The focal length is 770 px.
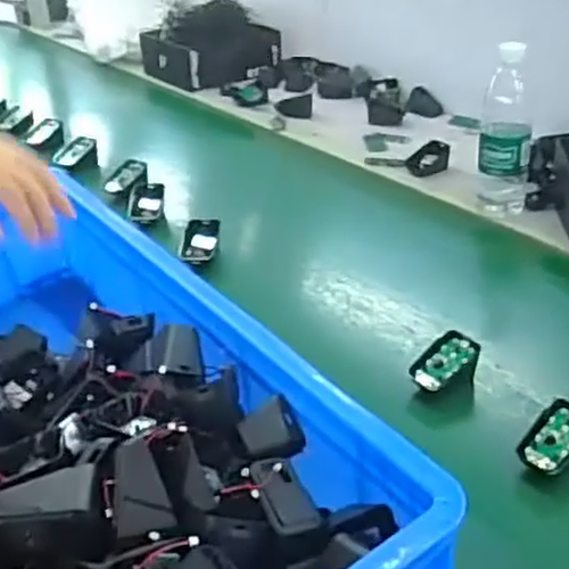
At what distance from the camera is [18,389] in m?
0.692

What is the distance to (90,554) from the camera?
1.582 feet

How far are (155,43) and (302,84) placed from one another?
0.339m

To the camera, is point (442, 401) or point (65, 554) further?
point (442, 401)

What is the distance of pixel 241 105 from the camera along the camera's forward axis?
4.919ft

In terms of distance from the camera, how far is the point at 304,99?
1.456 m

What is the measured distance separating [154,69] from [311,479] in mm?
1294

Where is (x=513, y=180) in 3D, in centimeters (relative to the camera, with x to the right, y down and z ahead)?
(32.2, -14.6, 105.1)

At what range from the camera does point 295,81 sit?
156.4 cm

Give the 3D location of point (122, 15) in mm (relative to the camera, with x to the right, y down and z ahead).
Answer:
(-377, -630, 1820)

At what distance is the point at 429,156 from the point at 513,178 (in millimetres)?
158

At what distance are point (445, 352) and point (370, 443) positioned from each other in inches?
10.80

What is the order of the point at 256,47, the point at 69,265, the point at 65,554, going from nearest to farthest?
the point at 65,554 < the point at 69,265 < the point at 256,47

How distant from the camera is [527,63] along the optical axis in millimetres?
1389

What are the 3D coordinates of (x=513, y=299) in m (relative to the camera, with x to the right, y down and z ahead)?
(0.338, 0.023, 1.108)

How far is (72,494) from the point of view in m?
0.500

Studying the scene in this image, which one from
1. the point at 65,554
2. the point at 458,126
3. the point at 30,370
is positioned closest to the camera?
the point at 65,554

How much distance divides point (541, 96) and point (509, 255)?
47.8cm

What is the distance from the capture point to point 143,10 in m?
1.828

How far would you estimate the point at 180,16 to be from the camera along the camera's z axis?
159.0cm

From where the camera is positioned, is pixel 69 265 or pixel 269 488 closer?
pixel 269 488

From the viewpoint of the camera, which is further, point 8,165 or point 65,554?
point 8,165

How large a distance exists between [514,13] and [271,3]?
545mm
